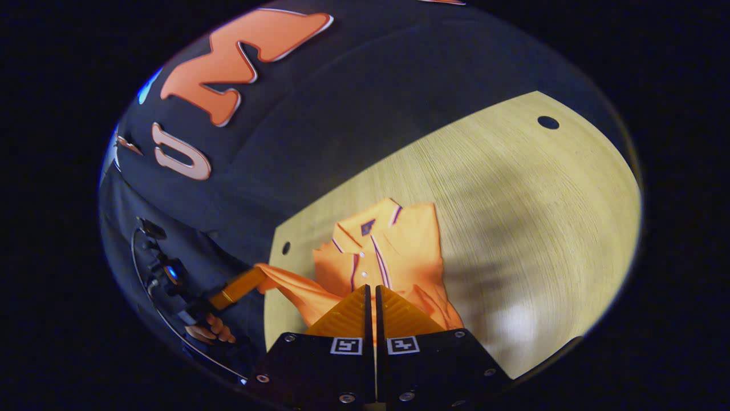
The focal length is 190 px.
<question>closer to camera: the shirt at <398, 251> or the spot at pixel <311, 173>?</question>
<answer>the shirt at <398, 251></answer>
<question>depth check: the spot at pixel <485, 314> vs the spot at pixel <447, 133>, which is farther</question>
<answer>the spot at pixel <447, 133></answer>
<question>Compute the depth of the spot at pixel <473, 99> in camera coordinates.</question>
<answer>28.9 centimeters</answer>
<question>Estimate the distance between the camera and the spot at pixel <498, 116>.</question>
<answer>27.4 centimeters</answer>
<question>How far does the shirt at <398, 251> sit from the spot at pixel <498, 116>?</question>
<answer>39.0 centimeters</answer>
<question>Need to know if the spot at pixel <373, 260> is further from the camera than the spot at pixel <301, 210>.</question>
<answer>no</answer>
